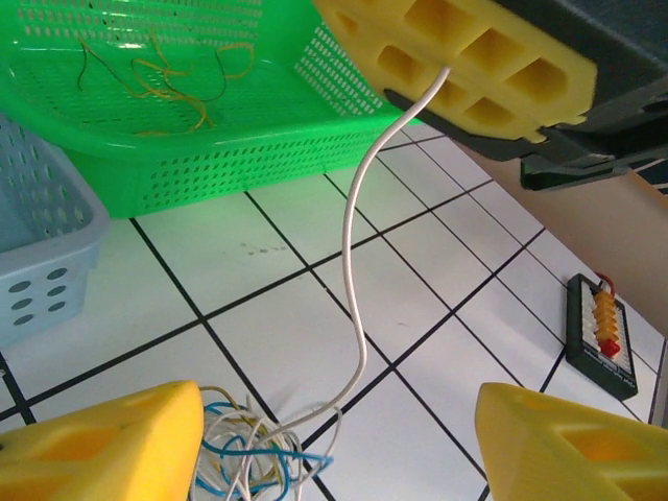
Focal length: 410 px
If you measured from the camera, how much farther would point 519,233 be than the black connector block seen at 600,335? Round it. Don't use digits.
Answer: four inches
From the camera, how far is point 534,67? Round it. Don't use digits.
Answer: three inches
In this picture, how far from the camera is point 561,349? Round it. Don't use digits.
Answer: sixteen inches
How do point 513,481 and point 125,82 compare, which is closer to the camera?
Answer: point 513,481
How far away does point 524,57 sit from the point where this was shot? Round it. Don't use digits.
Answer: three inches
